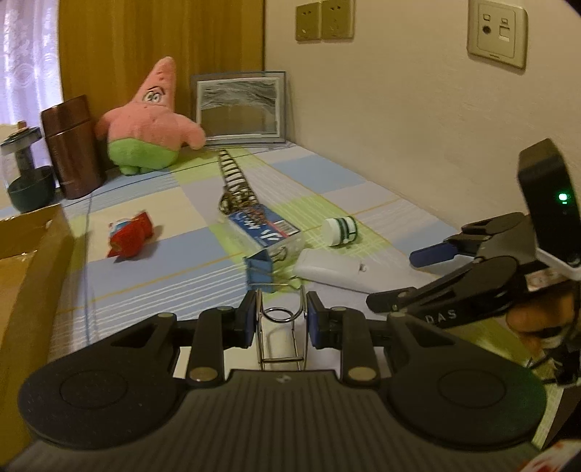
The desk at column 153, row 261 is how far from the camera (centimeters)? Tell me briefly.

Estimated at 28.5 cm.

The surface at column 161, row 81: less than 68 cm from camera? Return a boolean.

True

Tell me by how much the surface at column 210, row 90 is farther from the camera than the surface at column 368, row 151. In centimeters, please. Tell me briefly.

Looks like 8.9 cm.

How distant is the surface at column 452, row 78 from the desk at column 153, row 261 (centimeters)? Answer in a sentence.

The distance is about 44.6 cm.

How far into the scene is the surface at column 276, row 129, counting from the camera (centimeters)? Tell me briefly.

Roughly 57.5 cm.

